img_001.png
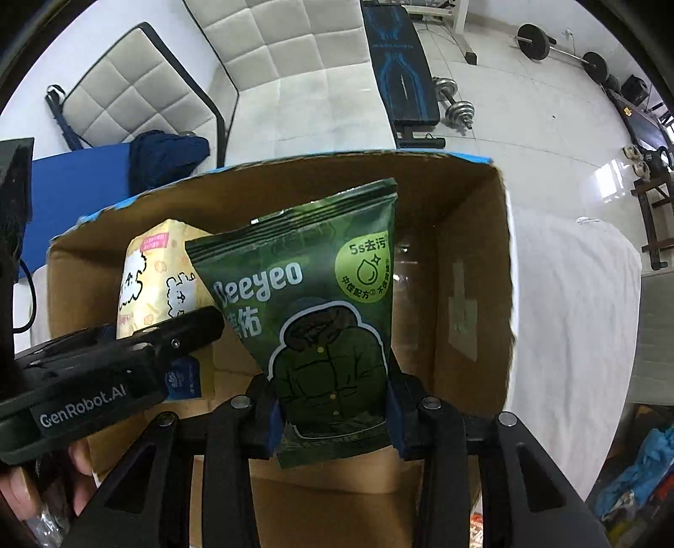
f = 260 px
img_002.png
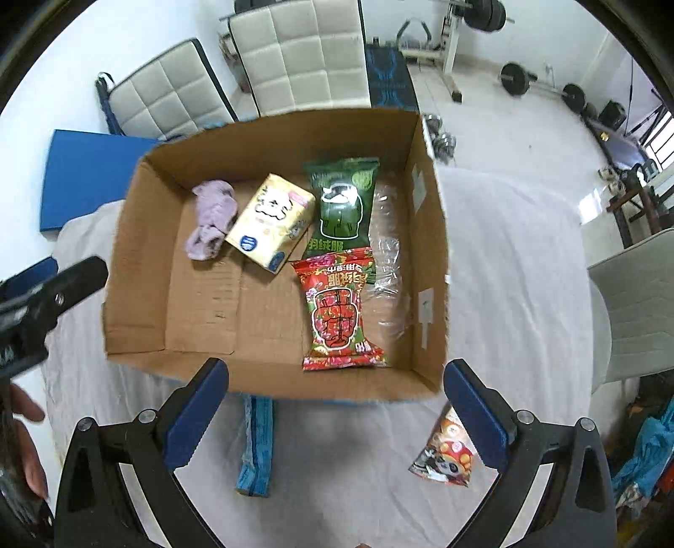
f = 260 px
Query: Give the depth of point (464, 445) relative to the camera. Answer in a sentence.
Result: The distance from the camera to point (464, 445) is 9.3 in.
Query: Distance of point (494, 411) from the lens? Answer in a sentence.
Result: The z-distance from the camera to point (494, 411) is 2.6 in.
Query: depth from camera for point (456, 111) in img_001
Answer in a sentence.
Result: The distance between the camera and point (456, 111) in img_001 comes out to 32.1 in.
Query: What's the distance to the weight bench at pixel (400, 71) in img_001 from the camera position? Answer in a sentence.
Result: The range from the camera to the weight bench at pixel (400, 71) in img_001 is 32.3 in.
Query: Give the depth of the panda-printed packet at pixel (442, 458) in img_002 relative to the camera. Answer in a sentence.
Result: The panda-printed packet at pixel (442, 458) in img_002 appears at a camera distance of 9.3 in.
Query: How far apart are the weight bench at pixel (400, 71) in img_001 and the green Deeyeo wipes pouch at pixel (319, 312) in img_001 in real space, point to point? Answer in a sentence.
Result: Going straight from the weight bench at pixel (400, 71) in img_001 to the green Deeyeo wipes pouch at pixel (319, 312) in img_001 covers 47.1 in.
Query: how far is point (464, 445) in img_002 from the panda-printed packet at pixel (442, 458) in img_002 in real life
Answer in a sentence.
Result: The panda-printed packet at pixel (442, 458) in img_002 and point (464, 445) in img_002 are 1.1 in apart.
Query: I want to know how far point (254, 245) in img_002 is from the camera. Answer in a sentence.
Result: The camera is separated from point (254, 245) in img_002 by 10.4 in.
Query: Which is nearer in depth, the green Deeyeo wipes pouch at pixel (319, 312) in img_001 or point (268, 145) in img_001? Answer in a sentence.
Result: When the green Deeyeo wipes pouch at pixel (319, 312) in img_001 and point (268, 145) in img_001 are compared by distance to the camera, the closer is the green Deeyeo wipes pouch at pixel (319, 312) in img_001.
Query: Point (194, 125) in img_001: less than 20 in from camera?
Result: no
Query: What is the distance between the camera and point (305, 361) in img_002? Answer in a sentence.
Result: Looking through the camera, point (305, 361) in img_002 is about 10.3 in away.
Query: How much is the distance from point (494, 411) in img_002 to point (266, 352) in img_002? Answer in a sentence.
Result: Measured in 3D, the distance from point (494, 411) in img_002 to point (266, 352) in img_002 is 10.3 in.
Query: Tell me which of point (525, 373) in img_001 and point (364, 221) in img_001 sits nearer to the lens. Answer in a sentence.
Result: When point (525, 373) in img_001 and point (364, 221) in img_001 are compared by distance to the camera, the closer is point (364, 221) in img_001.
